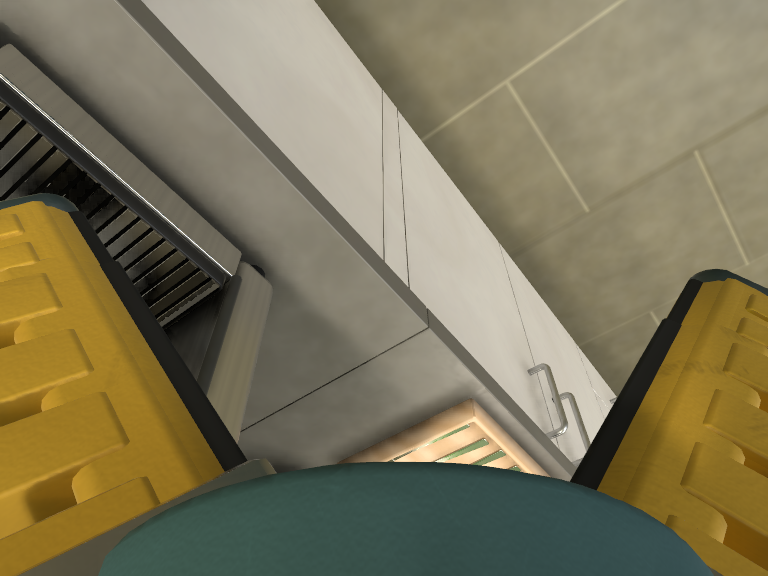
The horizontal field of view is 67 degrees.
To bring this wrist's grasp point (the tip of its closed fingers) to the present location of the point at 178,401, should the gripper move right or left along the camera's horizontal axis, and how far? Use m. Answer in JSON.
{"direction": "left", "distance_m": 0.026}

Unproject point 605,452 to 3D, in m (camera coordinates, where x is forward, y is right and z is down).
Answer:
(0.075, 0.029, 0.021)

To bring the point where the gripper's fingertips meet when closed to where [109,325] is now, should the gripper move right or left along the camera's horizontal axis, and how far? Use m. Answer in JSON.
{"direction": "left", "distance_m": 0.038}

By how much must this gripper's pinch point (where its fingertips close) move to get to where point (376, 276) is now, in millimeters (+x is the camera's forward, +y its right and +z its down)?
(541, -10, -15)

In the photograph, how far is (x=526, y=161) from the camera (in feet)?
4.94

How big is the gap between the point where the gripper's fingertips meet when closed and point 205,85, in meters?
0.49

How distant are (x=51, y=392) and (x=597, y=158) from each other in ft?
5.21

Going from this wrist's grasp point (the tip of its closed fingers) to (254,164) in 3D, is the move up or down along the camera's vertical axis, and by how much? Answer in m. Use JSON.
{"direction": "up", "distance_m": 0.123}

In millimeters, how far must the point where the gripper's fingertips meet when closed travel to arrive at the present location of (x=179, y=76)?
483

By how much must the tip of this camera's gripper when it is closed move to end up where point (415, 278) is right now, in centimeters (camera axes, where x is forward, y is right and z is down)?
(71.7, 4.4, -1.5)

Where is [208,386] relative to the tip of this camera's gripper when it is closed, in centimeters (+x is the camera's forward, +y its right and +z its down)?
(35.3, -14.3, 7.8)

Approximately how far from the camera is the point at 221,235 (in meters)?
0.60

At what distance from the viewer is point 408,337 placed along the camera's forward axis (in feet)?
2.35

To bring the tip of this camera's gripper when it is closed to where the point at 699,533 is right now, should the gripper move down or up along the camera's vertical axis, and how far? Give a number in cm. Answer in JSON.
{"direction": "down", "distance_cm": 2.5}

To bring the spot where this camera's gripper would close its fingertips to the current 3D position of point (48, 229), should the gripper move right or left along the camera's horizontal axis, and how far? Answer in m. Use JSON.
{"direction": "left", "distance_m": 0.054}

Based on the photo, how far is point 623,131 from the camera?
57.43 inches

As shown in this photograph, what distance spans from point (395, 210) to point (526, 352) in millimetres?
446

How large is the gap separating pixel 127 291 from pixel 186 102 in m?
0.50

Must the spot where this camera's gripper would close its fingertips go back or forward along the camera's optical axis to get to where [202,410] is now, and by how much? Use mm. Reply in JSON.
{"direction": "back", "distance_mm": 47}

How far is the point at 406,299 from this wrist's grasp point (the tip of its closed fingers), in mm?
574
